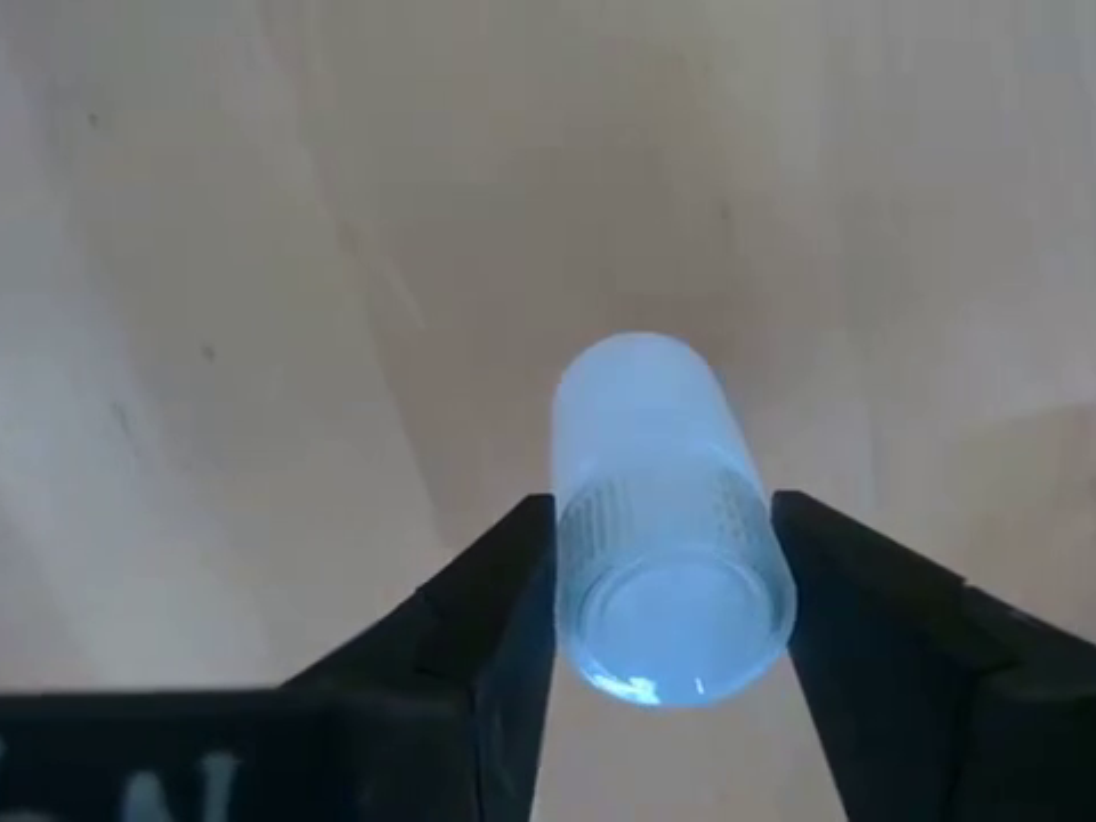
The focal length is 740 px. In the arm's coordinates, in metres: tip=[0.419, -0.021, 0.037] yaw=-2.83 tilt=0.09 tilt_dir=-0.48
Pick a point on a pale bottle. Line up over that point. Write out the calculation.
Pale bottle: at (654, 549)
Where the gripper would land: (666, 530)
Offset right in the image ≈ -0.002 m
Offset up in the image ≈ 0.007 m (measured in the arm's xy plane; from this camera angle, the point appears below the landing spot)
Image right, in the arm's axes = (cos(yaw), sin(yaw)) = (cos(-2.83), sin(-2.83)) = (-0.952, -0.307)
Image up, in the arm's axes = (-sin(yaw), cos(yaw)) = (0.307, -0.952)
Move = offset right × image right + offset up × image up = -0.002 × (-0.952, -0.307) + 0.007 × (0.307, -0.952) = (0.004, -0.006) m
New position = tip + move = (0.419, -0.021) + (0.004, -0.006) = (0.423, -0.027) m
Length of the move = √(0.004² + (-0.006)²) = 0.007 m
Lined up to begin with (within 0.02 m)? 0.007 < 0.02, so yes
